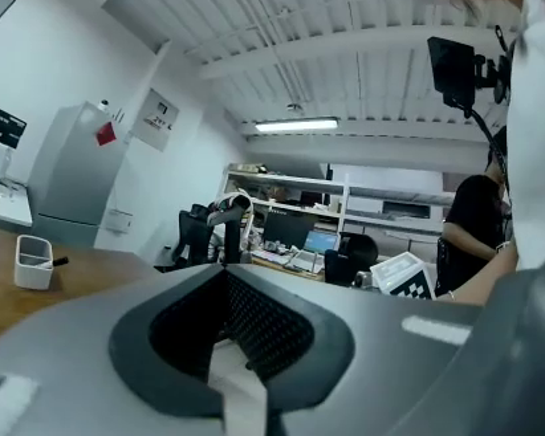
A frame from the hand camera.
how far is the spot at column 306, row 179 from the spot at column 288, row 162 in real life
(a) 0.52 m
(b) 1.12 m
(b) 1.12 m
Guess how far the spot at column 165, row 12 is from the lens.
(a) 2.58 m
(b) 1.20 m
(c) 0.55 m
(b) 1.20 m
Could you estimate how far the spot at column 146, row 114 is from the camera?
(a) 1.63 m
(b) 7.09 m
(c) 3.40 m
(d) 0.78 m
(a) 1.63 m
